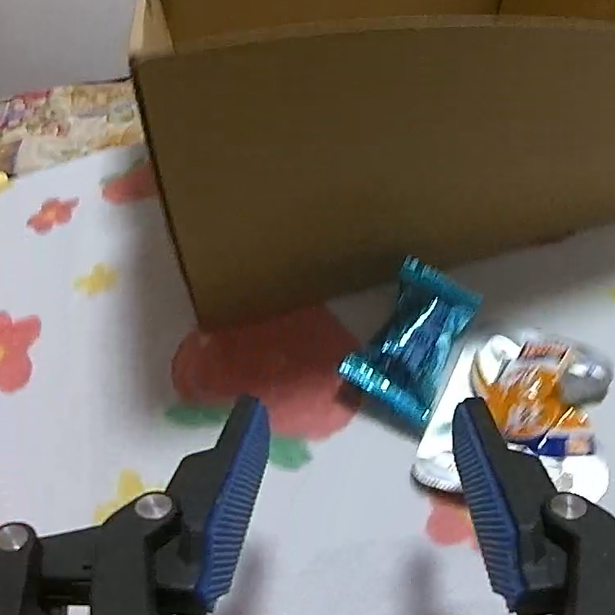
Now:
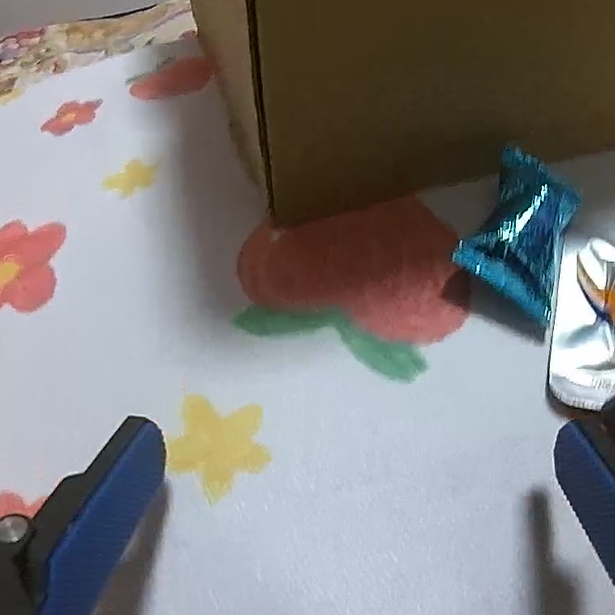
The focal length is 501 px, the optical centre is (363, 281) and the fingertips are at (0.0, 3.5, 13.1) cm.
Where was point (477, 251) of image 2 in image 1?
[363, 364]
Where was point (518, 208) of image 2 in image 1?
[406, 322]
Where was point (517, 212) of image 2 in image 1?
[405, 326]
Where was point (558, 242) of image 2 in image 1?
[447, 349]
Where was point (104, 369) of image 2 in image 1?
[64, 447]
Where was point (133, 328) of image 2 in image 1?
[88, 414]
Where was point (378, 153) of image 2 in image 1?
[284, 275]
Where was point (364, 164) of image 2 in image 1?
[272, 284]
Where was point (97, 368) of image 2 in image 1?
[59, 444]
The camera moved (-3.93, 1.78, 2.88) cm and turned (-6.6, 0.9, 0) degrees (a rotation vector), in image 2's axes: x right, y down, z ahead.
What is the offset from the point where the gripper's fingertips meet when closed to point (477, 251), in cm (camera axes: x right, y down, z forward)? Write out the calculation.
Same point in image 1: (363, 364)
Lens distortion: small
Without the rotation = (363, 364) rotated by (6.6, -0.9, 0) degrees = (355, 306)
Shift in x = 355 - 477 = -122 px
Pixels from centre = 355 - 363 = -8 px
Depth = (focal length * move right - pixels from centre * move ahead) / shift = (501 * (-3.93) - (-8) * 2.88) / (-122) = (-1968.93 - (-23.04)) / (-122) = -1945.89 / (-122) = 15.9 cm
Right of the camera = (x - centre x) * depth / focal length = (477 - 363) * 15.9 / 501 = 3.6 cm
Down from the camera = (y - centre y) * depth / focal length = (251 - 281) * 15.9 / 501 = -1.0 cm
Offset = (right, down, depth) - fingertips = (3.6, -1.0, 15.9) - (0.0, 3.5, 13.1) = (3.6, -4.5, 2.8) cm
Between the fingers? no
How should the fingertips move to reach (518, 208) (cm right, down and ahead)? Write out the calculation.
Same point in image 1: (406, 322)
Lens distortion: small
Without the rotation = (406, 322) rotated by (6.6, -0.9, 0) degrees = (398, 264)
Shift in x = 398 - 518 = -120 px
Pixels from centre = 398 - 363 = 35 px
Depth = (focal length * move right - pixels from centre * move ahead) / shift = (501 * (-3.93) - 35 * 2.88) / (-120) = (-1968.93 - 100.8) / (-120) = -2069.73 / (-120) = 17.2 cm
Right of the camera ~ 5.5 cm
Down from the camera ~ -2.6 cm
Offset = (right, down, depth) - fingertips = (5.5, -2.6, 17.2) - (0.0, 3.5, 13.1) = (5.5, -6.1, 4.1) cm
Between the fingers? no
